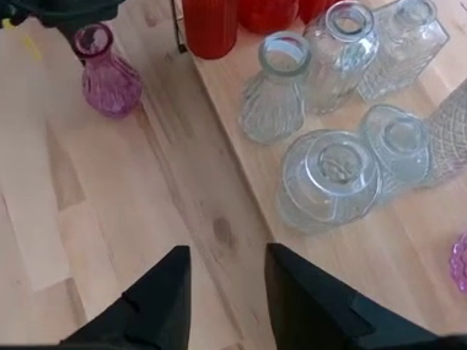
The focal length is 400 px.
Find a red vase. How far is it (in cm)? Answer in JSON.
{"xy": [214, 47], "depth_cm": 39.1}
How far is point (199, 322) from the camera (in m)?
0.380
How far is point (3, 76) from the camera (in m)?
0.472
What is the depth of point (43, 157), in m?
0.439
